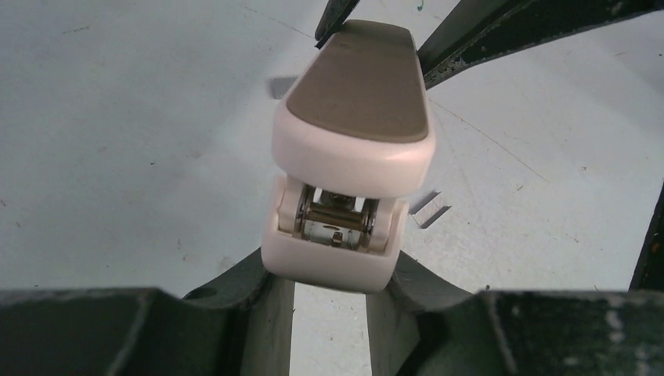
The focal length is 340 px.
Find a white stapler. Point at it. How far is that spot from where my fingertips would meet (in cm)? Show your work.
Where the fingertips would meet: pixel (330, 229), depth ≈ 14.9 cm
White stapler: pixel (353, 141), depth ≈ 5.3 cm
Forward = object depth - fingertip depth = 5.3 - 14.9 = -9.6 cm
Right of the fingertips ≈ 0.5 cm
Down from the fingertips ≈ -2.5 cm
Total distance = √(forward² + right² + down²) = √((-9.6)² + 0.5² + (-2.5)²) = 9.9 cm
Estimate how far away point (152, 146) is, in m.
0.208
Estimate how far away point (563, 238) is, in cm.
25.3
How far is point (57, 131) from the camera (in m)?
0.199
